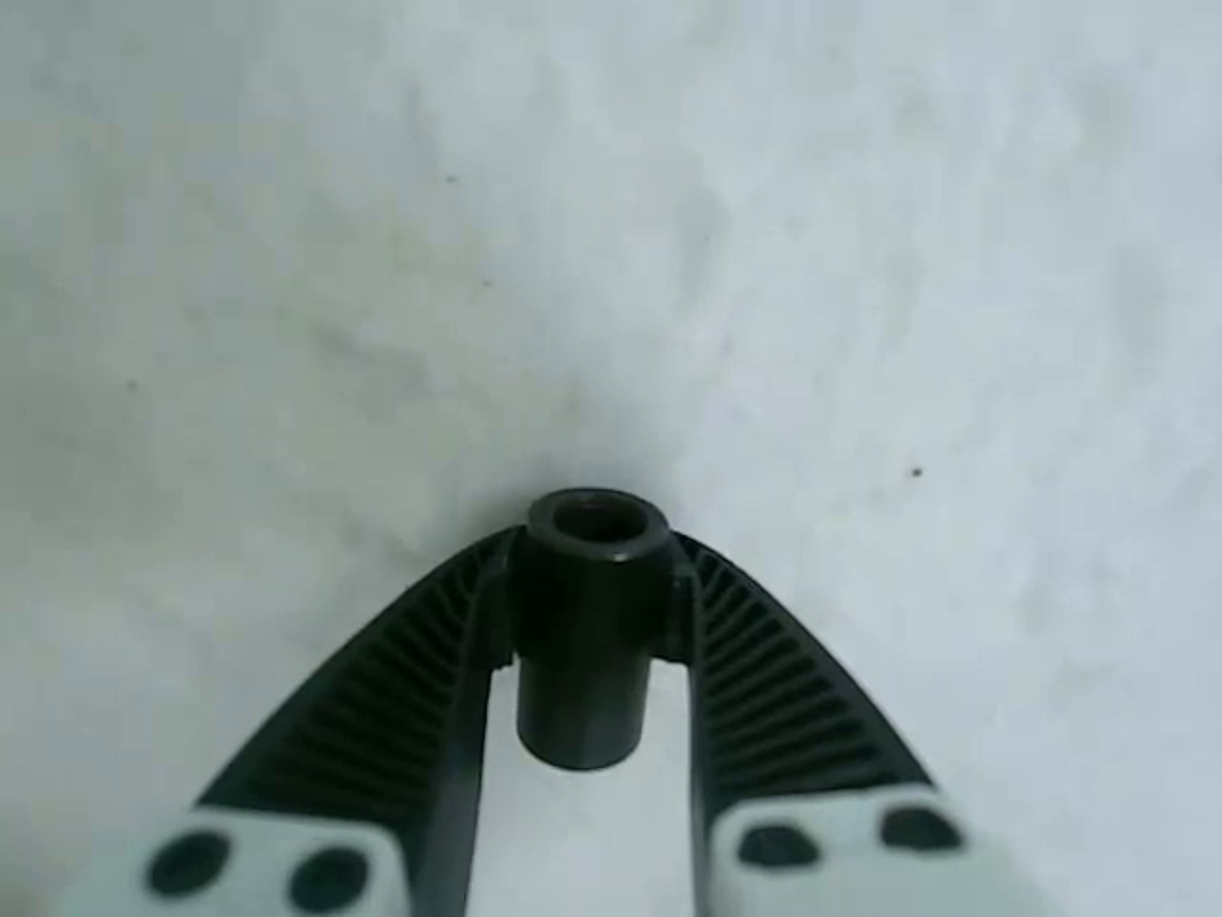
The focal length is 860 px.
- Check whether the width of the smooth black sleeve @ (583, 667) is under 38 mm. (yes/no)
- Yes.
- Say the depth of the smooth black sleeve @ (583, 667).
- 11.9 cm.
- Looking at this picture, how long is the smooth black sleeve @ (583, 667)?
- 4.1 cm.
